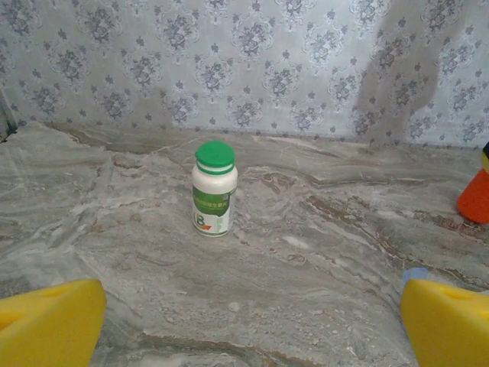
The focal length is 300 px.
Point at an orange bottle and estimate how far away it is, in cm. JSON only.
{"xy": [475, 197], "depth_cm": 40.8}
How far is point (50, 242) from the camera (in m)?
0.331
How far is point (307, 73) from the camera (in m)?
0.512
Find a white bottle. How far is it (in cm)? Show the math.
Location: (214, 189)
Endpoints: (192, 188), (235, 188)
Size in pixels = 235 − 192 = 43 px
Physical size ≈ 4.6 cm
Distance from the camera = focal length × physical size / size in pixels = 300 × 4.6 / 43 = 32.1 cm
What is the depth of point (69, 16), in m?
0.441
